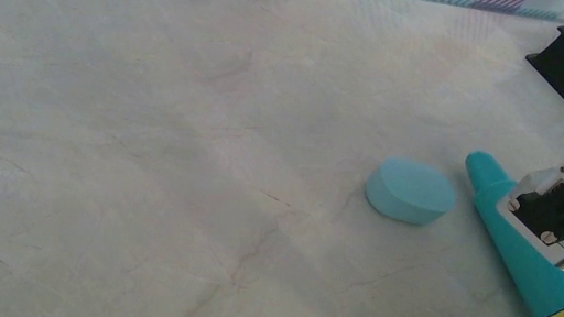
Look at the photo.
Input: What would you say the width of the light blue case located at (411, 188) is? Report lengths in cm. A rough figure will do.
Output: 6
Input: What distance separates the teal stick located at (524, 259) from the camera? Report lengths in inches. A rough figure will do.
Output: 11
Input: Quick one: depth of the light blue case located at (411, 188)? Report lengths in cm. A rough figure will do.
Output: 29
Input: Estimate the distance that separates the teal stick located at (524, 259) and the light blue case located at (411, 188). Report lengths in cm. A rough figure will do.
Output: 9
